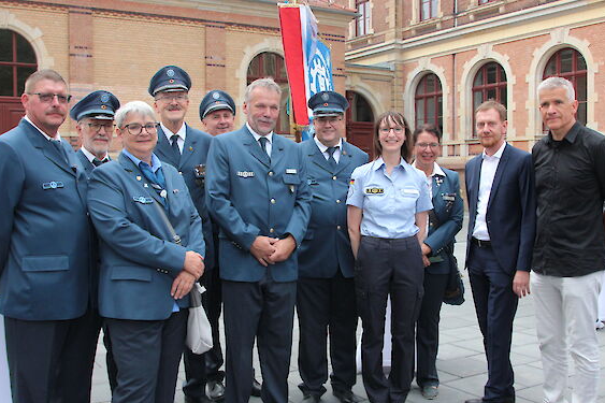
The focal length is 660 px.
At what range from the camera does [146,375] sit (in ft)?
10.6

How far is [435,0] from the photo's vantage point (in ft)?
81.8

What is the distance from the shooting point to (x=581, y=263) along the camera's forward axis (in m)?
3.76

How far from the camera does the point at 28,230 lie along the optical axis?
3.13m

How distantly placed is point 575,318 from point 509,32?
20.2 m

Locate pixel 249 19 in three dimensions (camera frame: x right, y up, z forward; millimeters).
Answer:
(-1638, 5655, 20627)

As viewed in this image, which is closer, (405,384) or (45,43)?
(405,384)

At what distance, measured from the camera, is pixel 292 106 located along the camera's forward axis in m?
7.28

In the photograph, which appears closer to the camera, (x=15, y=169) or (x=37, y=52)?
(x=15, y=169)

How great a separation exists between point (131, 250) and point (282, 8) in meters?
4.81

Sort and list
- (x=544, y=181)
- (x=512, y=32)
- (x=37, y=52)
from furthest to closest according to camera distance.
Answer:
(x=512, y=32), (x=37, y=52), (x=544, y=181)

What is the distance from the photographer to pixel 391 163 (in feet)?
14.3

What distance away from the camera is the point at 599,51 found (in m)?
19.5

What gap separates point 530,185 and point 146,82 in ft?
55.1

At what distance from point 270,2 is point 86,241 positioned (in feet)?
60.3

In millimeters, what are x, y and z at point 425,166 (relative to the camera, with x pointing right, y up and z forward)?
(937, 271, 5036)

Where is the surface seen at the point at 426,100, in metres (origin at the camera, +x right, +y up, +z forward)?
(4.87, 3.98, 25.99)

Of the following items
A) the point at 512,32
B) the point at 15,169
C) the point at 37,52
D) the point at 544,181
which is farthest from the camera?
the point at 512,32

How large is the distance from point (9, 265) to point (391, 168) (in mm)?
2375

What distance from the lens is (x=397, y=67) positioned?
26254mm

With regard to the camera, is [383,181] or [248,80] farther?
[248,80]

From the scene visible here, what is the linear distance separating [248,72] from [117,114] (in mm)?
17801

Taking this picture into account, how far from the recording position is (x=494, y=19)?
73.6 feet
